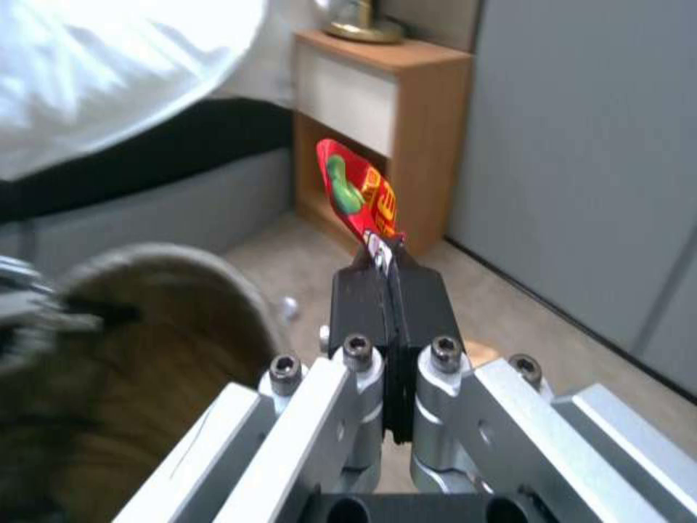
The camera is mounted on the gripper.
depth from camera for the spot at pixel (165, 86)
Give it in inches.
about 28.8 inches

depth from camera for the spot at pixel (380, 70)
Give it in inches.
about 30.3 inches

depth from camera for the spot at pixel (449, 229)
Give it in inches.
about 46.6 inches

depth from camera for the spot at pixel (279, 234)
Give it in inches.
about 44.2 inches

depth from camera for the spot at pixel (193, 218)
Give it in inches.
about 36.9 inches

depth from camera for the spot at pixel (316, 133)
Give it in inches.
about 45.5 inches

